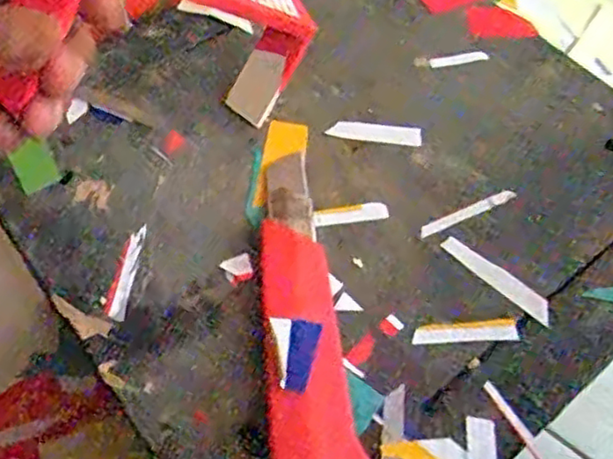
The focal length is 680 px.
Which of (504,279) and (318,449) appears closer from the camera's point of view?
(318,449)

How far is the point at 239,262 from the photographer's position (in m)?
0.28

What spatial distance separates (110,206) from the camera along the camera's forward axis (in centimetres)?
29.9

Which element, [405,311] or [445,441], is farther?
[405,311]

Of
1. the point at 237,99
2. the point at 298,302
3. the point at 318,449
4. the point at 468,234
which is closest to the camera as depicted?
the point at 318,449

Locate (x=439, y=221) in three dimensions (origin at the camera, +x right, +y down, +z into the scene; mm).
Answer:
(59, -4, 303)

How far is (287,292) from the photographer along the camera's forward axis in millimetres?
273

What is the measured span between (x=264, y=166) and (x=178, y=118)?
0.05 metres

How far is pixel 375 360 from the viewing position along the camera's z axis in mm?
269

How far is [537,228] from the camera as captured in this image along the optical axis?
0.30 m

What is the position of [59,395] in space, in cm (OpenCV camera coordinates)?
(-16.3, 10.9, 45.2)

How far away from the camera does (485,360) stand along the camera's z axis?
0.27m

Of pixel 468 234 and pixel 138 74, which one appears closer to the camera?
pixel 468 234

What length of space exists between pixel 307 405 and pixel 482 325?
0.08 m

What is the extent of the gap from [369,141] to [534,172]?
0.08 meters

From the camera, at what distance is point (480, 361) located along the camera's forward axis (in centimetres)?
27.1

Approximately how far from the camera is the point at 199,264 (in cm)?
28.6

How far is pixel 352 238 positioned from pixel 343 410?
0.246ft

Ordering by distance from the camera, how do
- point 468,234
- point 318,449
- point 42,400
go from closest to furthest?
point 318,449
point 468,234
point 42,400

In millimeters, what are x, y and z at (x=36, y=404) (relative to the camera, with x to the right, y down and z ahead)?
(-178, 115, 451)

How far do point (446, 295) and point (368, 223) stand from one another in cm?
4.5

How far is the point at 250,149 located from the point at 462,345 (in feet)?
0.43

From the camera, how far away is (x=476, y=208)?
308 mm
